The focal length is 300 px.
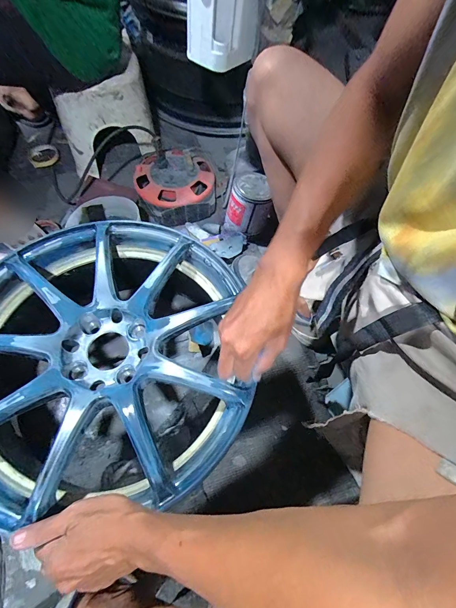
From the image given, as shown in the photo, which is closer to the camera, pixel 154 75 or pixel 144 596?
pixel 144 596

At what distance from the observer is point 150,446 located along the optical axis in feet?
1.181

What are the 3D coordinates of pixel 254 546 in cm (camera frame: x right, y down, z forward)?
(1.6, 14.9, 18.2)

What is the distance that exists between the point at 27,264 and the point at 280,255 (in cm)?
39.5

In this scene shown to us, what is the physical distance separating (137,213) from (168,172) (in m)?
0.157

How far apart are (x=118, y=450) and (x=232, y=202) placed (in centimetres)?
57.5

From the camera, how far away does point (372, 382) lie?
34.1 cm

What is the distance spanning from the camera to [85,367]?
431 mm

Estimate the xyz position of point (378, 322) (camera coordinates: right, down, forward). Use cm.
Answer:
(16.2, 2.0, 31.9)

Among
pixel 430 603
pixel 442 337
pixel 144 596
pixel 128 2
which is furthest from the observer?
pixel 128 2

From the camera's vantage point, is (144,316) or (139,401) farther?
(144,316)

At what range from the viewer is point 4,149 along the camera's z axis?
2.509 feet

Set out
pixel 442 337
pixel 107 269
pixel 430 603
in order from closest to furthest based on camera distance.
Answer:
pixel 430 603 → pixel 442 337 → pixel 107 269

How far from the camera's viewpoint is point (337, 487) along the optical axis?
1.717ft

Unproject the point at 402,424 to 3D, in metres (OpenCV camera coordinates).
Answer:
(0.168, 0.116, 0.285)

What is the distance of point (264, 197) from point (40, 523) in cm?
66.6

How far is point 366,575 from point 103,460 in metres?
0.493

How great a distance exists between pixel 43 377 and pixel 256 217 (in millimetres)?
547

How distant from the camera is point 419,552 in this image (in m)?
0.132

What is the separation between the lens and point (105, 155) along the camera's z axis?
2.734ft

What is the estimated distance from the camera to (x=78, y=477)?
0.503 meters

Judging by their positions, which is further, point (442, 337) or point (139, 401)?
point (139, 401)

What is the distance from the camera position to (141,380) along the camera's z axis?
0.406 meters
